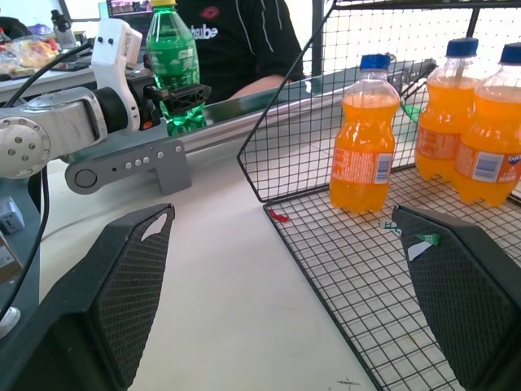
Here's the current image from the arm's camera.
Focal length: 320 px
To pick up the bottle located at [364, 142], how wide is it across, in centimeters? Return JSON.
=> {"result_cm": 5.1}
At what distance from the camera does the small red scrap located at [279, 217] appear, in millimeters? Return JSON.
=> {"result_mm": 359}
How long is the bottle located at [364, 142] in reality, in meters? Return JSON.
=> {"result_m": 0.156}
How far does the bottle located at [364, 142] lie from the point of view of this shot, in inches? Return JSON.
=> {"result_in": 12.3}
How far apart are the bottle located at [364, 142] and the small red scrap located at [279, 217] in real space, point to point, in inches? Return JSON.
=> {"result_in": 4.7}
